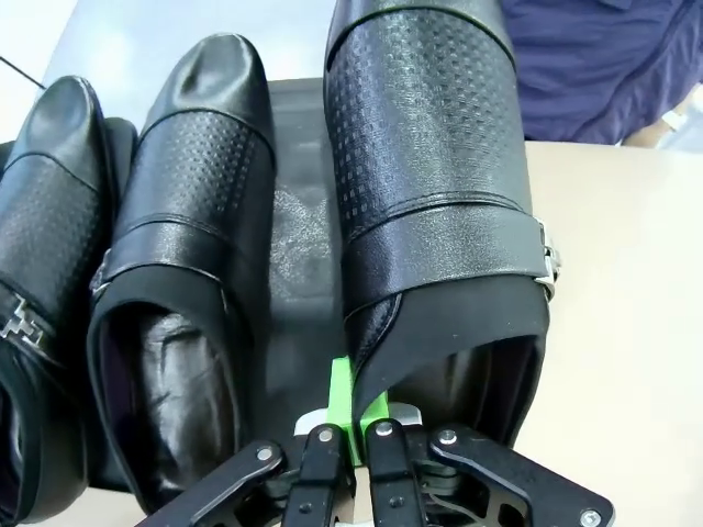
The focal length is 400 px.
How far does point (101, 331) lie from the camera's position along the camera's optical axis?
0.138 metres

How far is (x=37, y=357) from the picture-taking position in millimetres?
146

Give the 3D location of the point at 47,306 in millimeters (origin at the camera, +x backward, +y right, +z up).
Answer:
(-158, -156, -19)

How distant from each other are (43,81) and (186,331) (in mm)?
2087

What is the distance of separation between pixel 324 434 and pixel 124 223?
0.131m

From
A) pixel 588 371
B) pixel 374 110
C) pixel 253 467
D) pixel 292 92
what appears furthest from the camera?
pixel 588 371

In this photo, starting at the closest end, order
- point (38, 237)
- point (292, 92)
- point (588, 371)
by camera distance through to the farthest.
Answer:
point (38, 237) → point (292, 92) → point (588, 371)

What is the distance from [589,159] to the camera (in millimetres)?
400

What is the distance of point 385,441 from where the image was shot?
3.53 inches

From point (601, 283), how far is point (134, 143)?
0.427 meters

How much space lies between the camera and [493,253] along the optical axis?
95 millimetres

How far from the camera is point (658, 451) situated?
0.312m

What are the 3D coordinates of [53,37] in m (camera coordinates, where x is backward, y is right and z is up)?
(-1.401, -1.615, 1.235)

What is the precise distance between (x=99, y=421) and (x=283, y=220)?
0.607 ft

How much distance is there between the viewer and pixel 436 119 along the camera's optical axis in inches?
4.01

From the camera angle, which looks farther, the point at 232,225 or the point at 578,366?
the point at 578,366

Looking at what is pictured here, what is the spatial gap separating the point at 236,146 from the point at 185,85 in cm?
5.4

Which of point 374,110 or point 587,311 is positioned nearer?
point 374,110

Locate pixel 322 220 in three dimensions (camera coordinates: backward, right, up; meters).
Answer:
(-0.240, -0.021, 0.030)

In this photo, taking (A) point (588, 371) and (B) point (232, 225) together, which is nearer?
(B) point (232, 225)

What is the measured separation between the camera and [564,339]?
1.103ft

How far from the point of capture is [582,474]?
0.300 m

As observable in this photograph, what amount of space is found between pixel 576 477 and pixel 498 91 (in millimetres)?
354
